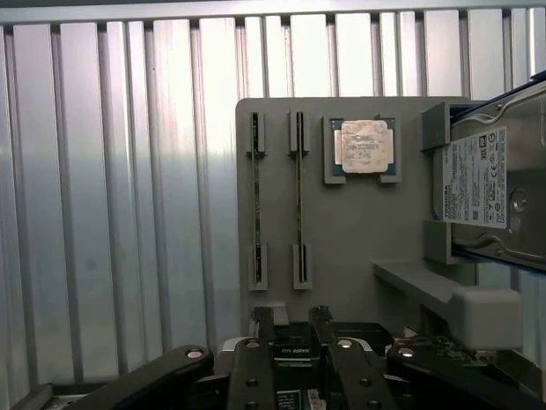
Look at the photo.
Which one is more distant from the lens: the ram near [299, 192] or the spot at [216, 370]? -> The ram near [299, 192] is more distant.
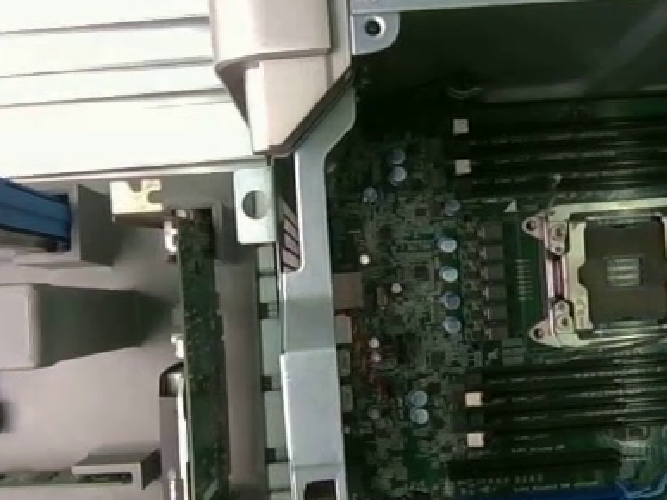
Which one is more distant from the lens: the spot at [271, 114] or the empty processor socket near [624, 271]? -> The empty processor socket near [624, 271] is more distant.
